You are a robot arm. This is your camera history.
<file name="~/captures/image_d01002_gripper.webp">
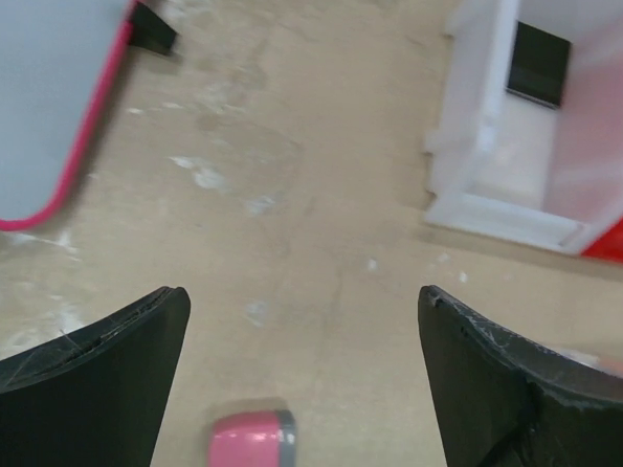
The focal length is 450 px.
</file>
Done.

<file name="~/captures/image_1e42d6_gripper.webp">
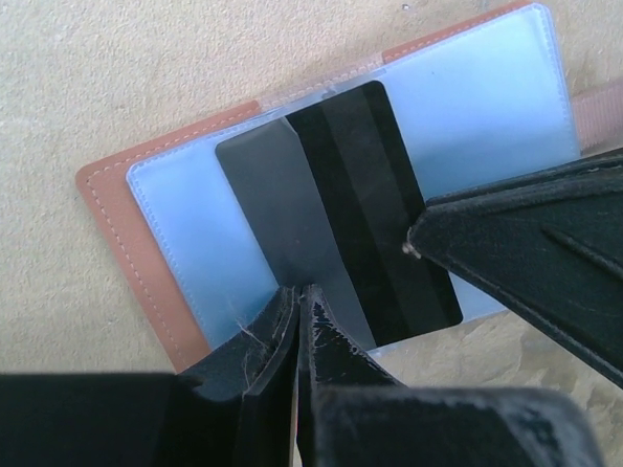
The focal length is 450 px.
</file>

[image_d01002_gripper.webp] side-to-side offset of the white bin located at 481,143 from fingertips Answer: Something like 3.7 inches to the right.
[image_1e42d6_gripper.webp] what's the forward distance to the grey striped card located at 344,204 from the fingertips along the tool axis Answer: It's 0.8 inches.
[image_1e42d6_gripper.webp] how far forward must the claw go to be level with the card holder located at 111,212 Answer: About 0.4 inches, forward only.
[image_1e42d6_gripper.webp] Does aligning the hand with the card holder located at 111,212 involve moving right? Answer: no
